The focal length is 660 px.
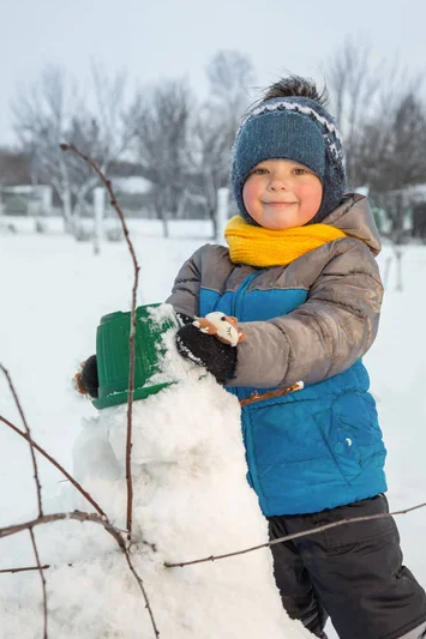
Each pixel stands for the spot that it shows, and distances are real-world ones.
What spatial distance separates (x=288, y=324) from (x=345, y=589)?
67cm

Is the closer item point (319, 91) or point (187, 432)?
point (187, 432)

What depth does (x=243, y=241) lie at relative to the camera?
1.70 metres

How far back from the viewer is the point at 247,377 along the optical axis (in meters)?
1.19

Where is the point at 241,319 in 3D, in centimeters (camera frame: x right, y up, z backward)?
(7, 0, -160)

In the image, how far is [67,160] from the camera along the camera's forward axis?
25.5 metres

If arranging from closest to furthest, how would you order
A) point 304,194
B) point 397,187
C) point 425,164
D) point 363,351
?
point 363,351 → point 304,194 → point 397,187 → point 425,164

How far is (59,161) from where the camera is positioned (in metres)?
27.4

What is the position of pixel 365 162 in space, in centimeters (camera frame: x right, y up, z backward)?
(441, 455, -1913)

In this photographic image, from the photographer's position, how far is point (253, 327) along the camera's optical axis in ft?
3.94

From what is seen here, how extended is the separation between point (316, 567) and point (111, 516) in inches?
24.3

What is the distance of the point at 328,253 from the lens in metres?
1.56

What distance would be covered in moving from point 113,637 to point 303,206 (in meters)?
1.08

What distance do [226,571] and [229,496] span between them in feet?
0.40

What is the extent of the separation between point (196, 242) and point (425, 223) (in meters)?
13.7

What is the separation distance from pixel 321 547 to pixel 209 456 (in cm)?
53

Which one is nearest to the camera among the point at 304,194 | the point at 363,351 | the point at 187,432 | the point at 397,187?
the point at 187,432

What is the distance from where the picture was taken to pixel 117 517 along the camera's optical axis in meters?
1.15

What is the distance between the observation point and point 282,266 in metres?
1.62

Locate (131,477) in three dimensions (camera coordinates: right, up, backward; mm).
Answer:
(-138, -269, -1120)

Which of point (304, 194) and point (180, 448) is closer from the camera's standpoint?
point (180, 448)

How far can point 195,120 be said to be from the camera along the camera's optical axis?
95.2 ft
